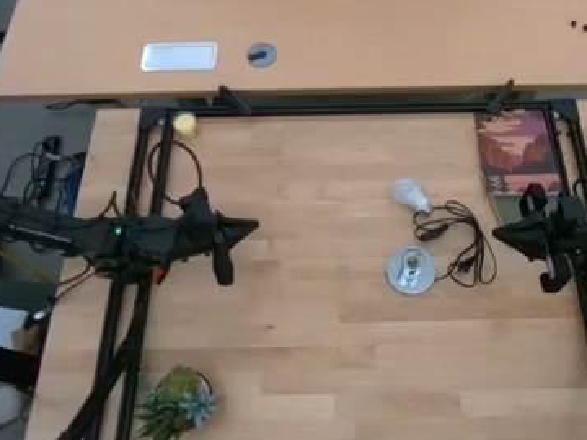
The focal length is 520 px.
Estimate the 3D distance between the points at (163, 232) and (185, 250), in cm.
8.8
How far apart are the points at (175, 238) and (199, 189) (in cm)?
11.2
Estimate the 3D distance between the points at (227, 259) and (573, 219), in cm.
55.3
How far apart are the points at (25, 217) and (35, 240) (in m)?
0.074
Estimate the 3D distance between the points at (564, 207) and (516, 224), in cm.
8.4
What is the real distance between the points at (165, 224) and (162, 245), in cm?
3.4
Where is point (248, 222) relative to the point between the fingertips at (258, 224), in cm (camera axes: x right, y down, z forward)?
-1.6, -0.4, -1.2
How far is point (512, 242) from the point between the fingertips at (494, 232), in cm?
3.2
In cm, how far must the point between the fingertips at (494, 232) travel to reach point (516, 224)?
3.8
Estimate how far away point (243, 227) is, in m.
0.938
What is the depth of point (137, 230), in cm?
79.7
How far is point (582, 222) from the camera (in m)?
0.776
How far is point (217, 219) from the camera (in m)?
0.935
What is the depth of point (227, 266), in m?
0.858
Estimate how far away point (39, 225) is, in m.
0.810
